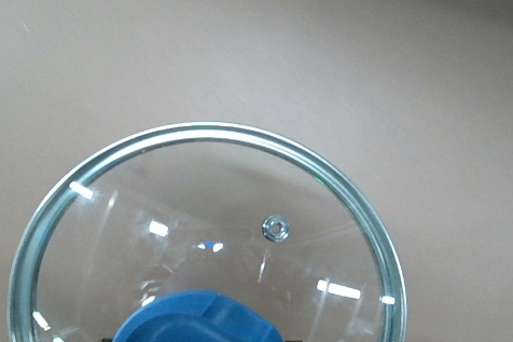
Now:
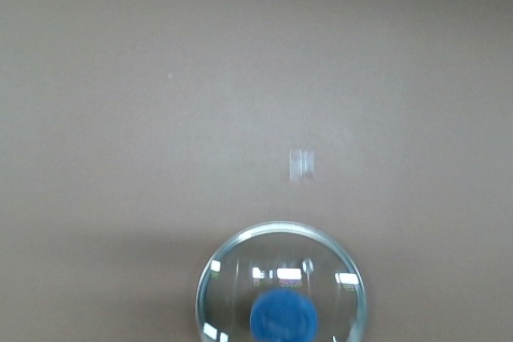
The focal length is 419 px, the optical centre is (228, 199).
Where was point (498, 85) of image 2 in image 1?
[368, 134]
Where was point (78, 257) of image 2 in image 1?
out of view
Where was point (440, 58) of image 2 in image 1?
[313, 87]
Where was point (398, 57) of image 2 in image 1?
[268, 74]
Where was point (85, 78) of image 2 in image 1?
out of view
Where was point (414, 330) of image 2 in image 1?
out of view
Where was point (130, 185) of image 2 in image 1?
out of view
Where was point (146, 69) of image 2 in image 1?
out of view
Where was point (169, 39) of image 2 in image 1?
out of view
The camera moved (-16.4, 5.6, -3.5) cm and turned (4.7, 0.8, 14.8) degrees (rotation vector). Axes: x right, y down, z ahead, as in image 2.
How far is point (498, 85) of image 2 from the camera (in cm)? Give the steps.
Match in image 1: (368, 134)
Lens distortion: small
Without the rotation = (368, 134) rotated by (-4.7, -0.8, -14.8) degrees = (343, 136)
Shift in x = 343 - 498 = -155 px
Pixels from centre = 343 - 228 = 115 px
Depth = (focal length * move right - pixels from centre * move ahead) / shift = (419 * (-16.4) - 115 * (-3.5)) / (-155) = (-6871.6 - (-402.5)) / (-155) = -6469.1 / (-155) = 41.7 cm
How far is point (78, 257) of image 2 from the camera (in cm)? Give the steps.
Match in image 1: out of view, so can't triangulate
Depth by eye ≈ 43.7 cm
